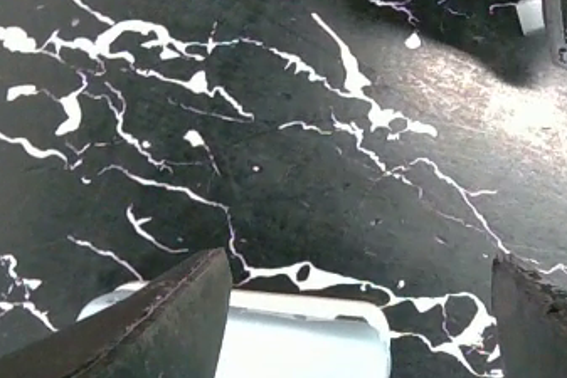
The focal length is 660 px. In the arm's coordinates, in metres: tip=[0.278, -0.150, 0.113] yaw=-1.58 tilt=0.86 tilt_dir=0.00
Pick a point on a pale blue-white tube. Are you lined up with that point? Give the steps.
Pale blue-white tube: at (288, 351)
Going straight down, the gripper lands at: (361, 235)
Gap right in the picture ≈ -0.023 m
Gap up in the picture ≈ -0.033 m
Picture right, in the arm's axes = (cos(yaw), sin(yaw)) = (cos(-1.58), sin(-1.58)) = (-0.009, -1.000)
Picture up, in the arm's axes = (-sin(yaw), cos(yaw)) = (1.000, -0.009)
Move = gap right · picture right + gap up · picture up = -0.023 · (-0.009, -1.000) + (-0.033) · (1.000, -0.009) = (-0.033, 0.023) m
Target = tip + move = (0.278, -0.150) + (-0.033, 0.023) = (0.245, -0.127) m
Distance to move = √((-0.033)² + 0.023²) = 0.040 m
Lined up (within 0.02 m)? 0.040 ≥ 0.02, so no
